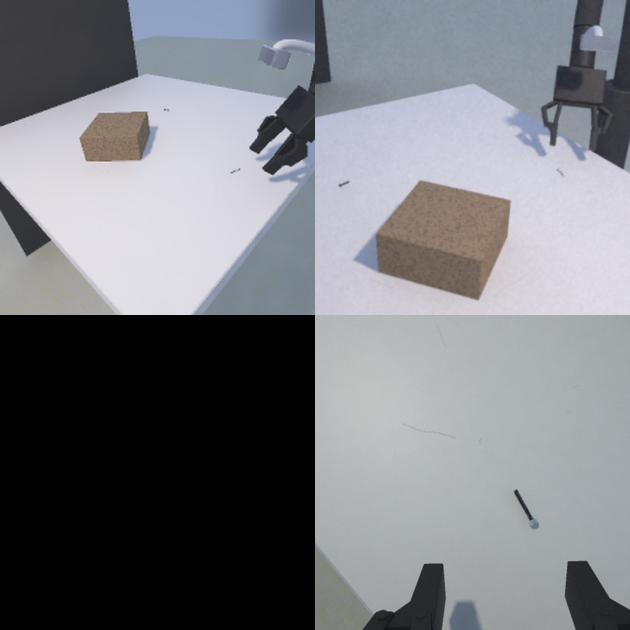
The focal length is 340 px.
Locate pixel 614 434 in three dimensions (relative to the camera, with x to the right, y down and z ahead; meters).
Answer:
(0.092, -0.024, 0.222)

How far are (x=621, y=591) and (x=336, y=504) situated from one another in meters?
0.177

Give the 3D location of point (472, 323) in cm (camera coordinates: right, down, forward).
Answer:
(0.0, -10.6, 24.4)

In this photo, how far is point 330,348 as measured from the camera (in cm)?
24.1

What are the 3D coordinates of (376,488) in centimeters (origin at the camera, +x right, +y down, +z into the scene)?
(-6.0, 1.0, 21.5)

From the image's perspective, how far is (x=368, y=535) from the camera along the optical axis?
208 mm

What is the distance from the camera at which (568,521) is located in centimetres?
20.8

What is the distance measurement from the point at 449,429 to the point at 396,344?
0.074 meters

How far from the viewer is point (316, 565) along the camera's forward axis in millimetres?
800

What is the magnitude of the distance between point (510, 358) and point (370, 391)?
9.8 cm

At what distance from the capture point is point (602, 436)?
0.727ft

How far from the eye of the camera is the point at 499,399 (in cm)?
22.9

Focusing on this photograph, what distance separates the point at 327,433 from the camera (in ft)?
0.739

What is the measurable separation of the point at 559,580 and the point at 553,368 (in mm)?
139

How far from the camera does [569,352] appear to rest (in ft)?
0.778

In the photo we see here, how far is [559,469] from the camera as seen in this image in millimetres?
216
